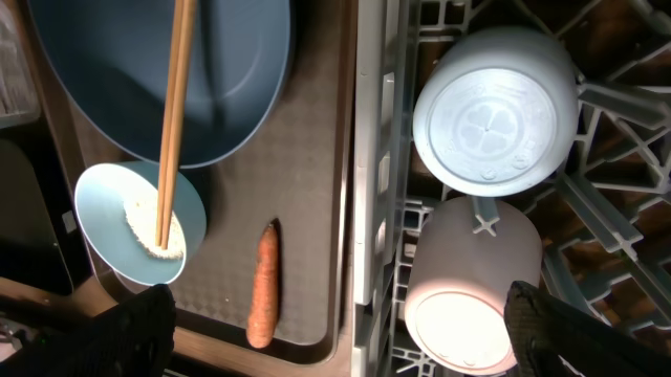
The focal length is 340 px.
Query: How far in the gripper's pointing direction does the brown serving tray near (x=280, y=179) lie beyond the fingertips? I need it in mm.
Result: About 188 mm along the axis.
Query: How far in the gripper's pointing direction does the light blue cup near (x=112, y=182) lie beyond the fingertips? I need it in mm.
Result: About 206 mm along the axis.
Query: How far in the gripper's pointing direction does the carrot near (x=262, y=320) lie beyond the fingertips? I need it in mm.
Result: About 161 mm along the axis.
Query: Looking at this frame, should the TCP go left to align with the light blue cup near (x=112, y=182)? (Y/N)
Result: Y
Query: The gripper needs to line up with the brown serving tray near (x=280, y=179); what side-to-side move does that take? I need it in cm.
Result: It's 4.4 cm left.
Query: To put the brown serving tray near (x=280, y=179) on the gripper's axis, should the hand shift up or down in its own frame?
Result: It's down.
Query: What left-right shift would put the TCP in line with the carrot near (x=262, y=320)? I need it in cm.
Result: For the carrot near (x=262, y=320): 6.6 cm left.
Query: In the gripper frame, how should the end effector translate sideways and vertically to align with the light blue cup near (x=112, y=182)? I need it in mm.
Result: It's 200 mm left and 52 mm down.
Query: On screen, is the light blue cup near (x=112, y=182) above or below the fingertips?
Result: The light blue cup near (x=112, y=182) appears above the fingertips in the image.
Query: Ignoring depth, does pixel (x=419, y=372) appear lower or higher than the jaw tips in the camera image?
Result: Pixel (x=419, y=372) is lower in the camera image.
